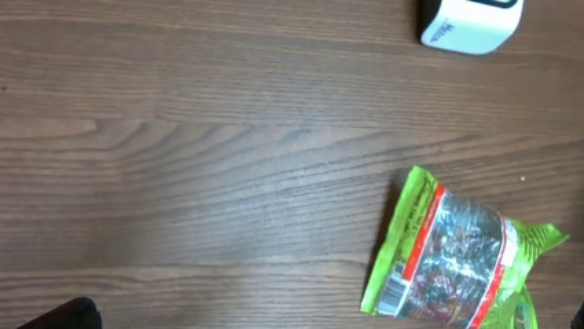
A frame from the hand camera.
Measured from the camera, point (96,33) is 406 millimetres away.
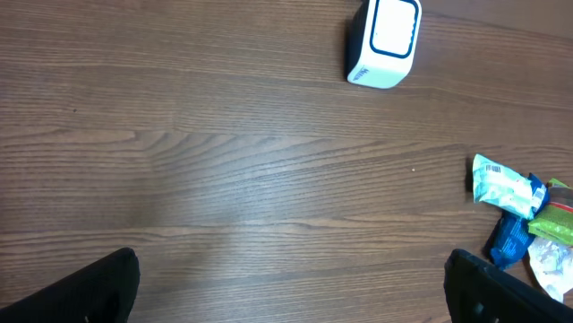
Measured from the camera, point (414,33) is 436 millimetres away.
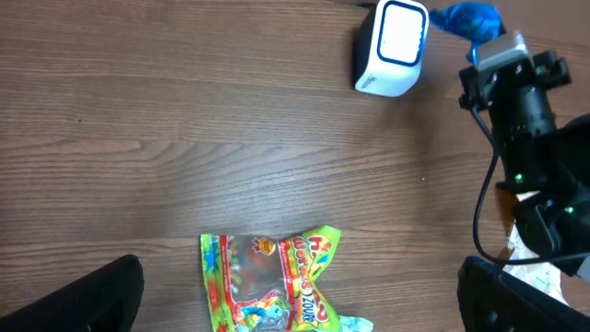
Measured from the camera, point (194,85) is 415 millimetres away.
